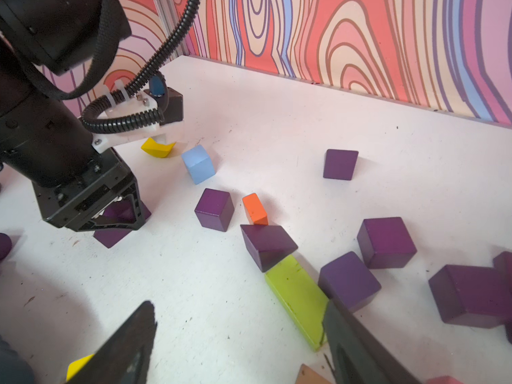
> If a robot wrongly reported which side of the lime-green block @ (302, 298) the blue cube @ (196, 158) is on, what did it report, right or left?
right
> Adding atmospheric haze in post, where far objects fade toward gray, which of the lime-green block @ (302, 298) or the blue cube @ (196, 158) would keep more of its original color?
the lime-green block
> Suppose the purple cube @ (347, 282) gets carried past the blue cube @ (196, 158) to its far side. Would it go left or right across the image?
left
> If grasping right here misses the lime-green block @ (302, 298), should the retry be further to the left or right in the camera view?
right
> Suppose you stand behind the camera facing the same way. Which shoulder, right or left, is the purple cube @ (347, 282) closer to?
right
